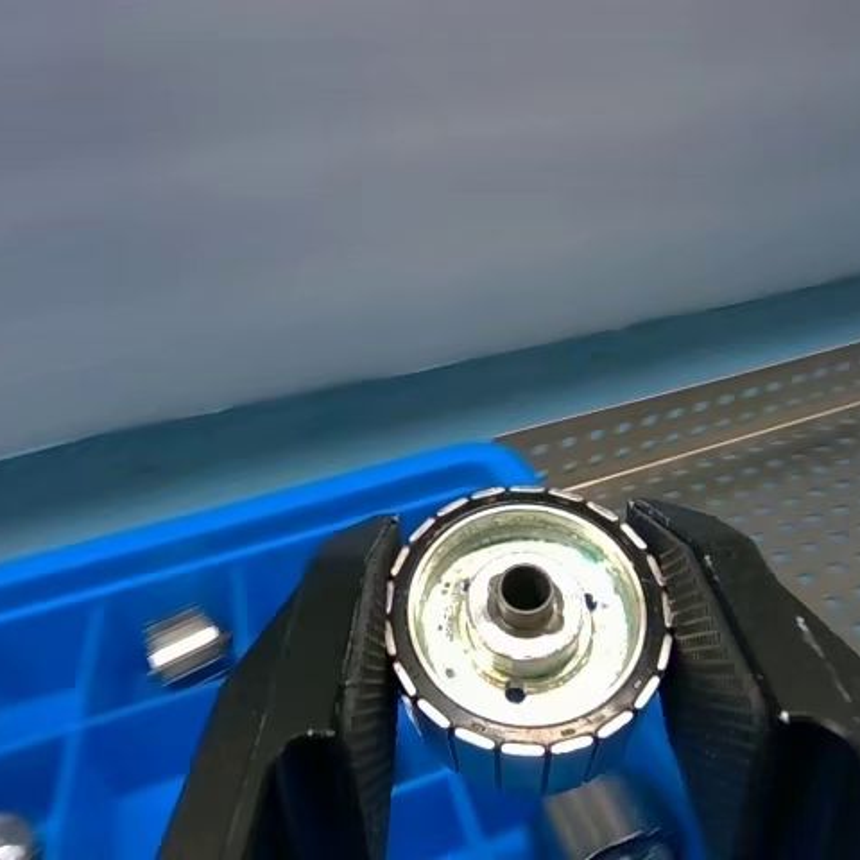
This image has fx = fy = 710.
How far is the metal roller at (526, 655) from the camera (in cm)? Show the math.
True span ~ 3.5 cm
Endpoints: (515, 791), (541, 487)
Span in pixels = sqrt((541 - 515)**2 + (791 - 487)**2) = 305 px
Depth = focal length * true span / span in pixels = 710 * 3.5 / 305 = 8.1 cm
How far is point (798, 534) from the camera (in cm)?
35.8
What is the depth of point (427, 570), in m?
0.086
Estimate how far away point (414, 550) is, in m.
0.087
